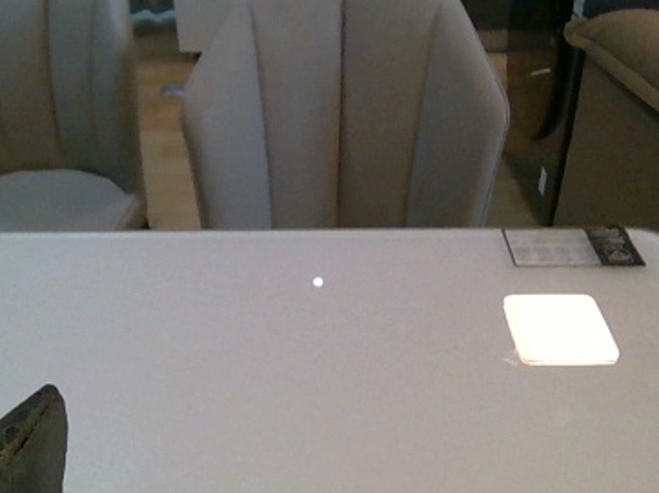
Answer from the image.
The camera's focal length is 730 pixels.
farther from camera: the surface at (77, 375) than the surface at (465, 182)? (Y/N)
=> N
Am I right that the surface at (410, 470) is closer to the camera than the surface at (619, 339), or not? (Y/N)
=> Y
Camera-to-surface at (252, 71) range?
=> 101.8cm
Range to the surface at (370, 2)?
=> 101.7cm
